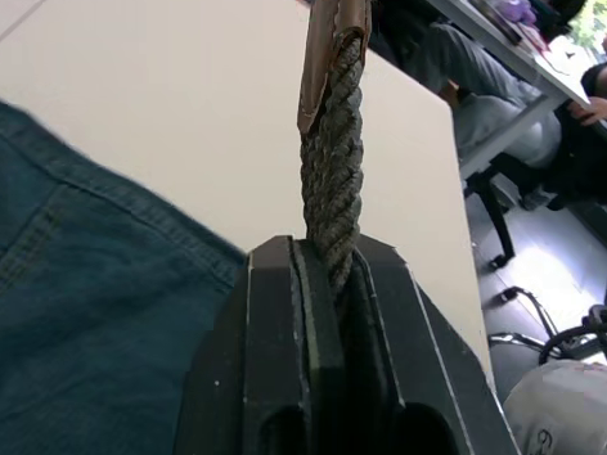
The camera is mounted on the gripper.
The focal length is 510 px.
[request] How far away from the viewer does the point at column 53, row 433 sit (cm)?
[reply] 20.5 centimeters
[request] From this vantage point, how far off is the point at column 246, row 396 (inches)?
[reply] 2.2 inches
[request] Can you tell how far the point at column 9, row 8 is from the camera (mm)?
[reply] 332 millimeters
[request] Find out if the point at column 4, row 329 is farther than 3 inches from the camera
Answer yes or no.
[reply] yes
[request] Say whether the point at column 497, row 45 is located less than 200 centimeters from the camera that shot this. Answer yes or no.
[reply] yes
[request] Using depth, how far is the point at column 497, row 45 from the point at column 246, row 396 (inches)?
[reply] 54.9 inches
